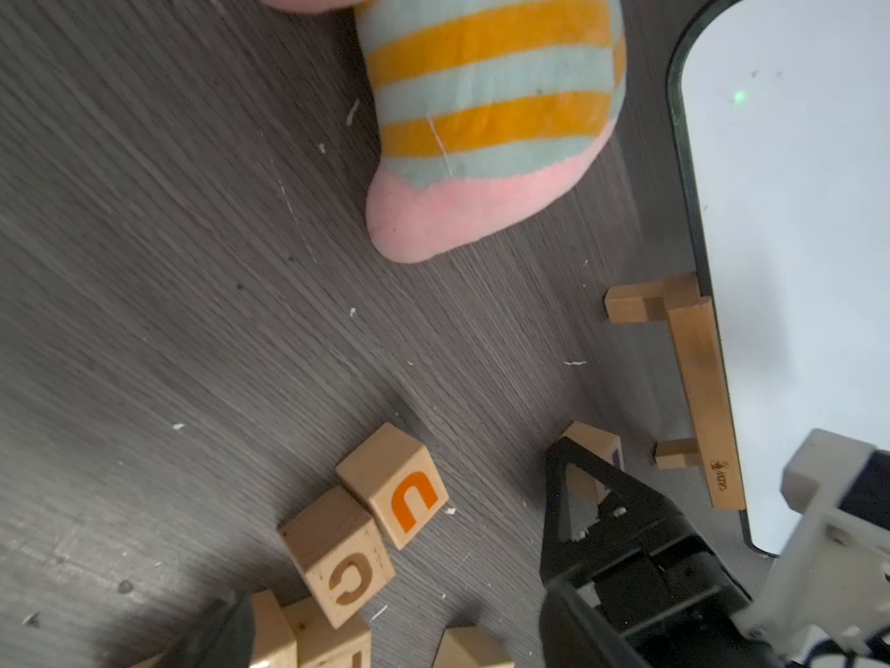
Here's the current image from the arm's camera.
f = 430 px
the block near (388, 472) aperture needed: 4 cm
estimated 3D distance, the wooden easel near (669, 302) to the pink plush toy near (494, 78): 18 cm
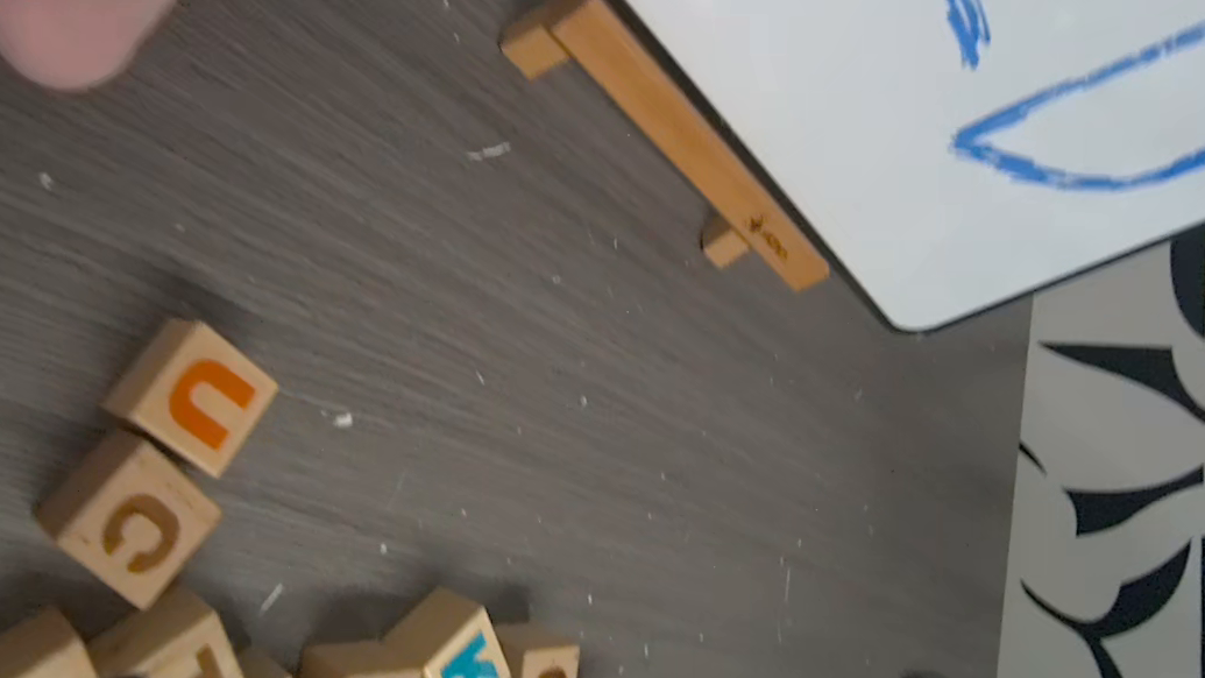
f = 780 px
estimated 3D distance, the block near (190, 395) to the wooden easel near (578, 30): 18 cm
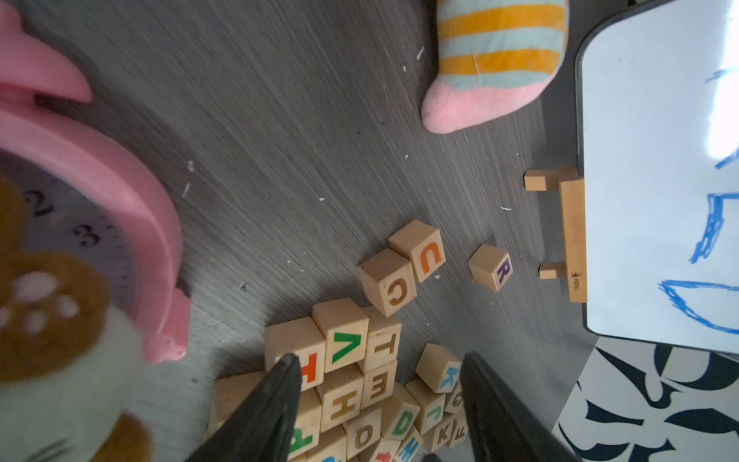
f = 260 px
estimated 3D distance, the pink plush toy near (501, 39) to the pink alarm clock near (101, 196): 18 cm
